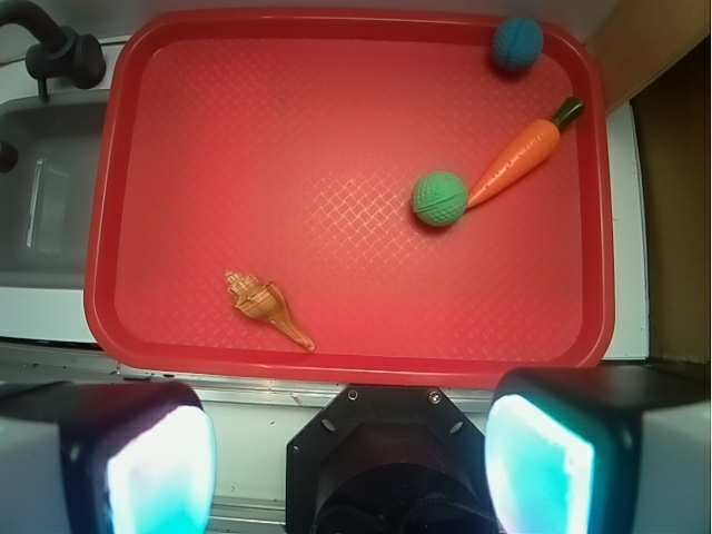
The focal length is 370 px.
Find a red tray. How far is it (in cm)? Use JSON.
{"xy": [335, 67], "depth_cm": 31.1}
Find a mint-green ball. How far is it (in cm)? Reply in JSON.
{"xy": [439, 199], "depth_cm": 27.3}
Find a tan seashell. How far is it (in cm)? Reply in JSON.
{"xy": [268, 310], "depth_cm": 28.1}
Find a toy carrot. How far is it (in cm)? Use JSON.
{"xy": [514, 167], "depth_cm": 28.3}
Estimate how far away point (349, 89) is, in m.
0.31
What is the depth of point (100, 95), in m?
0.32
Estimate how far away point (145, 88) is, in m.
0.31
